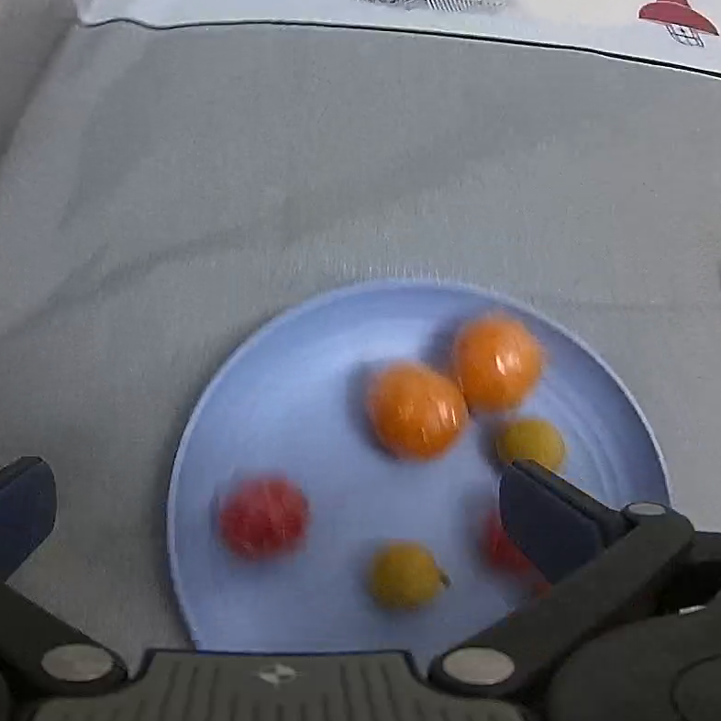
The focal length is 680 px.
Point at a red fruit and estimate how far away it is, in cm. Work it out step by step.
Position in the image: (263, 517)
Edges: (219, 530), (307, 503)
Span in pixels = √((307 − 219)² + (530 − 503)²) = 92 px
Physical span ≈ 3.3 cm
Distance = focal length × physical span / span in pixels = 680 × 3.3 / 92 = 24.4 cm
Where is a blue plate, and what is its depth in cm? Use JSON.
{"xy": [283, 409], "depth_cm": 26.7}
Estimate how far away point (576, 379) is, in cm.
27.1
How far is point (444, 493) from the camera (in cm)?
25.6
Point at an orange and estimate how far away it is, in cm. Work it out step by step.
Position in the image: (416, 409)
Edges: (371, 383), (455, 439)
Span in pixels = √((455 − 371)² + (439 − 383)²) = 101 px
Physical span ≈ 3.9 cm
Distance = focal length × physical span / span in pixels = 680 × 3.9 / 101 = 26.3 cm
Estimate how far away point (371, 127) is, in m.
0.37
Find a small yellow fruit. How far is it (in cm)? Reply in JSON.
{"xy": [405, 579], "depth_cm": 22.9}
